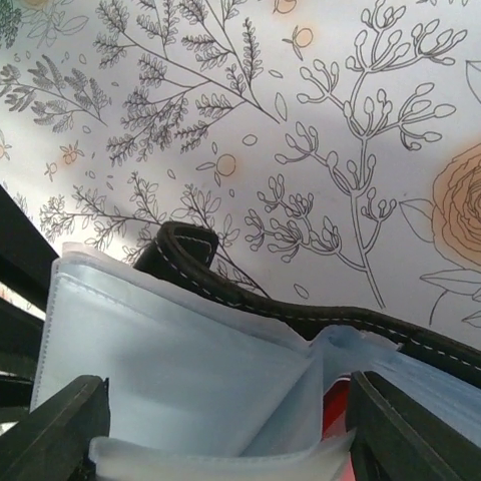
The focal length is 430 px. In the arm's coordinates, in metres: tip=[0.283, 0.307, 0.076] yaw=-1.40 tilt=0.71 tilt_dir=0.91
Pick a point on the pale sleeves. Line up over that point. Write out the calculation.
Pale sleeves: at (177, 372)
Where the gripper would land: (234, 396)
Gap right in the picture ≈ -0.011 m
Gap up in the picture ≈ 0.005 m
Picture right, in the arm's axes = (cos(yaw), sin(yaw)) = (cos(-1.40), sin(-1.40)) = (0.170, -0.985)
Picture up, in the arm's axes = (-sin(yaw), cos(yaw)) = (0.985, 0.170)
Move = gap right * picture right + gap up * picture up = -0.011 * (0.170, -0.985) + 0.005 * (0.985, 0.170) = (0.003, 0.012) m
New position = tip + move = (0.283, 0.307) + (0.003, 0.012) = (0.286, 0.319) m
Distance to move = sqrt(0.003^2 + 0.012^2) = 0.012 m
Lined up to begin with (within 0.02 m)? 0.012 < 0.02, so yes
